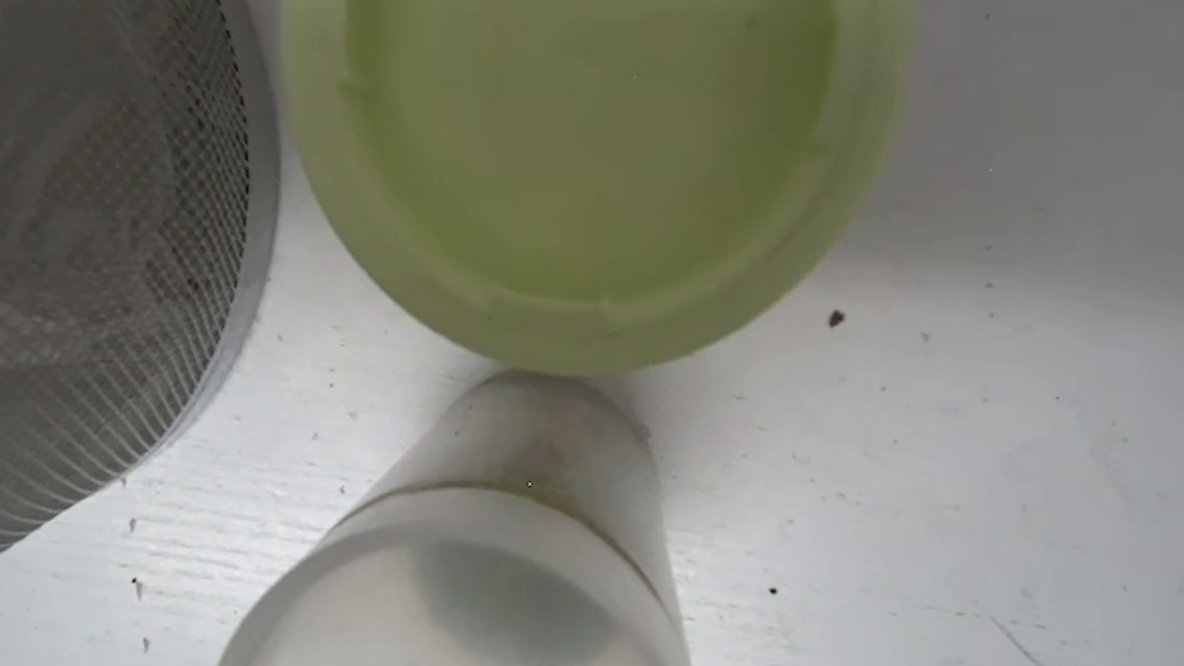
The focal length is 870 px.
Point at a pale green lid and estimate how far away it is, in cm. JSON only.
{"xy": [595, 13], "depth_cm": 11.5}
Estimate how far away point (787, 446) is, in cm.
22.2
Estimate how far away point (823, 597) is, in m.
0.227
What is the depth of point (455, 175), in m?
0.120
